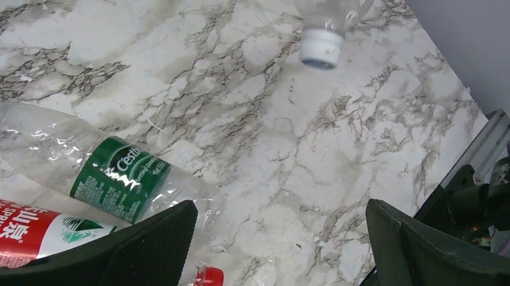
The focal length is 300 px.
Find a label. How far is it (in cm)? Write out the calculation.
Position in the image: (123, 174)
Endpoints: (86, 162), (150, 195)
Size in the image = √((150 - 86)² + (195 - 162)²) = 72 px
Physical size ≈ 5.6 cm
Distance from the camera = focal length × physical size / size in the image = 300 × 5.6 / 72 = 23.3 cm
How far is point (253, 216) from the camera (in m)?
0.35
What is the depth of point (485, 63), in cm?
62.1
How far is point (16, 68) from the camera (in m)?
0.29
